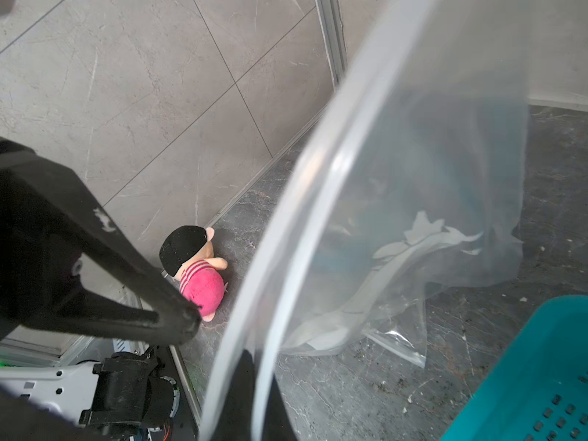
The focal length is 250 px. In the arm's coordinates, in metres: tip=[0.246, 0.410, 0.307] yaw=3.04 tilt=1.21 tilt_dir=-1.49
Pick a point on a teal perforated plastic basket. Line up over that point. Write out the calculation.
Teal perforated plastic basket: pixel (551, 392)
Where the gripper would land: (259, 361)
Offset right in the image ≈ 0.182 m
Offset up in the image ≈ 0.017 m (as if seen from straight overhead; perspective puts the point's pixel below the landing spot)
Image right, in the arm's axes = (cos(yaw), sin(yaw)) = (cos(3.04), sin(3.04)) = (-0.995, 0.101)
Image up, in the arm's axes = (-sin(yaw), cos(yaw)) = (-0.101, -0.995)
Move = offset right × image right + offset up × image up = 0.182 × (-0.995, 0.101) + 0.017 × (-0.101, -0.995) = (-0.183, 0.001) m
New position = tip + move = (0.246, 0.410) + (-0.183, 0.001) = (0.063, 0.411) m
Length of the move = √((-0.183)² + 0.001²) = 0.183 m
Lined up before moving (within 0.02 m)? 0.183 ≥ 0.02, so no
